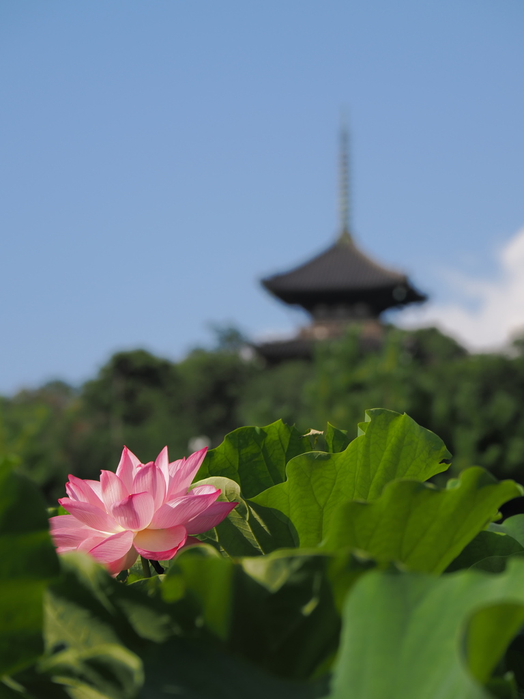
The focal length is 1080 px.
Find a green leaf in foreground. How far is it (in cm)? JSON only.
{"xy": [264, 605], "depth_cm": 128.1}
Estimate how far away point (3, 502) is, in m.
1.239
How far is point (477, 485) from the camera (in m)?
1.435
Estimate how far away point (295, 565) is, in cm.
126.9
